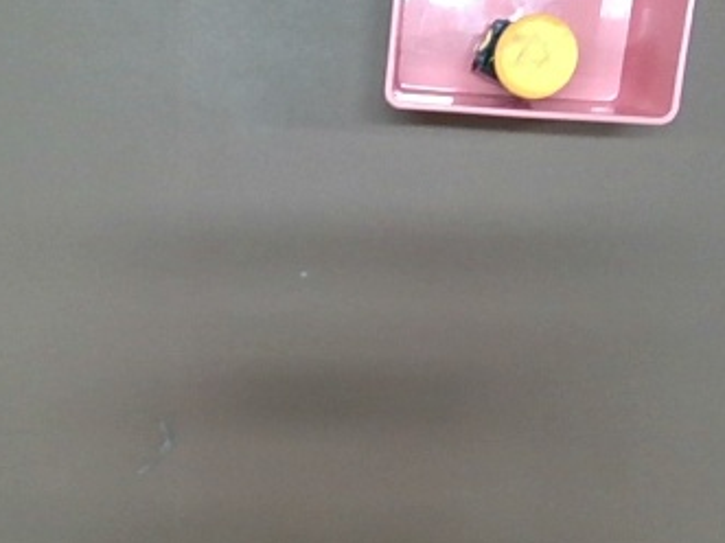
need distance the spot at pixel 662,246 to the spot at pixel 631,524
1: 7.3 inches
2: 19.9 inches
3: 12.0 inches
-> 1
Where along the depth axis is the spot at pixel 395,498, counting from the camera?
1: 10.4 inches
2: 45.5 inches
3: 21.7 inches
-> 3
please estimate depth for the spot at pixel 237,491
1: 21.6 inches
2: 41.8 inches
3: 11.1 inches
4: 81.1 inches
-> 1
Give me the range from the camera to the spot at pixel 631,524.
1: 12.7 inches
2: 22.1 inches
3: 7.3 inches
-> 2
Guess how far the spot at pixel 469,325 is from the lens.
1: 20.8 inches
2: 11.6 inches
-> 1
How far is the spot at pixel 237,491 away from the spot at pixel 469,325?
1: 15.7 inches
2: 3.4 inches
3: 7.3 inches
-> 3
